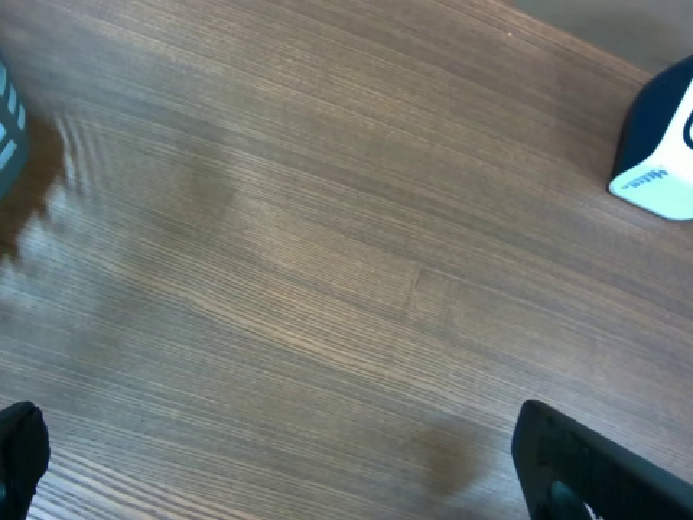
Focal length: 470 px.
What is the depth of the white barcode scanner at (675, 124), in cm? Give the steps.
Real span ≈ 13.1 cm
Edges: (675, 65), (675, 218)
Span in the image = 218 - 65 = 153 px
Depth = focal length × real span / span in the image = 470 × 13.1 / 153 = 40.2 cm
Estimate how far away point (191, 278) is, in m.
0.35
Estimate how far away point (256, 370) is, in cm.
34.8
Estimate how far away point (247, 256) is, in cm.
36.3
